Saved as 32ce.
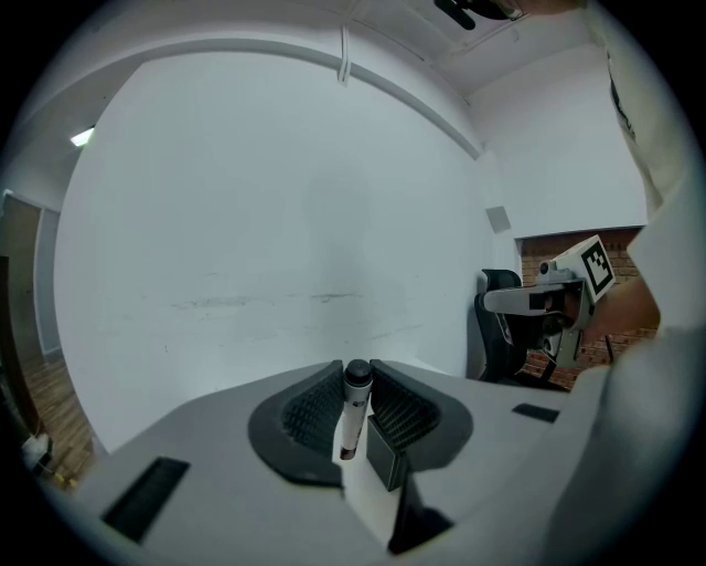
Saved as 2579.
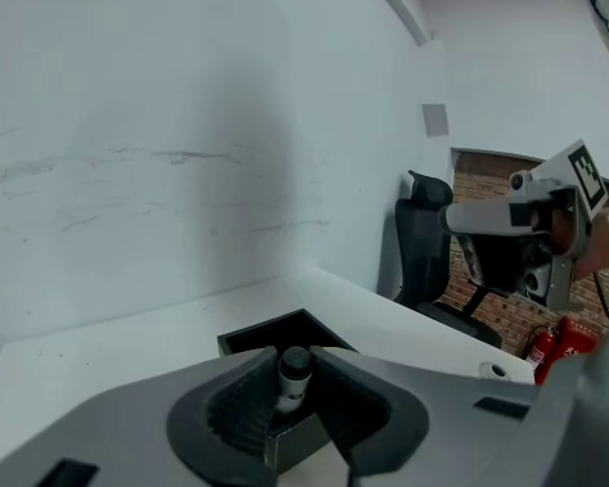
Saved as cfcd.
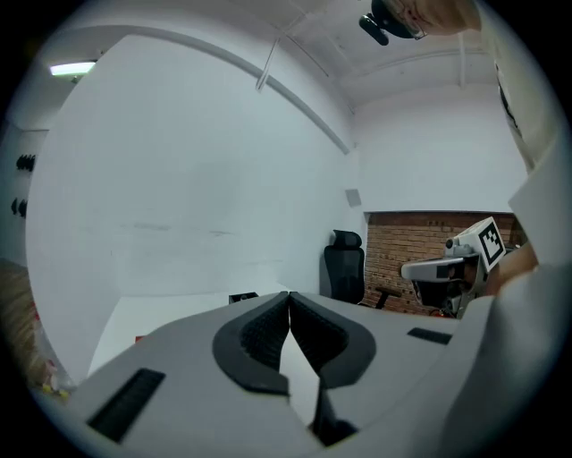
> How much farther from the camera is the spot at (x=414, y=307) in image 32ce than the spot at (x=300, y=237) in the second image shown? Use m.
0.096
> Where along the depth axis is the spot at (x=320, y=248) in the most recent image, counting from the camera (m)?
1.090
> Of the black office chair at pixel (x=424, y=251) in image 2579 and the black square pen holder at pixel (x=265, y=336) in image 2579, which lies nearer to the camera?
black square pen holder
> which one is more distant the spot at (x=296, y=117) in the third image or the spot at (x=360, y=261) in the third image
spot at (x=360, y=261) in the third image
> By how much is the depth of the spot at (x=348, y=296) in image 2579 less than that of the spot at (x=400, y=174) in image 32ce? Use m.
0.151
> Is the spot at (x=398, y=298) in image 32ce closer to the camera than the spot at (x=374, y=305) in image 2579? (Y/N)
N.
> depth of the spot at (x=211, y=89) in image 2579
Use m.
0.281
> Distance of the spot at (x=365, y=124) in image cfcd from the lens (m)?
1.392
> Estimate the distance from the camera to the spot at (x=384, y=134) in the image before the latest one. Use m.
0.714
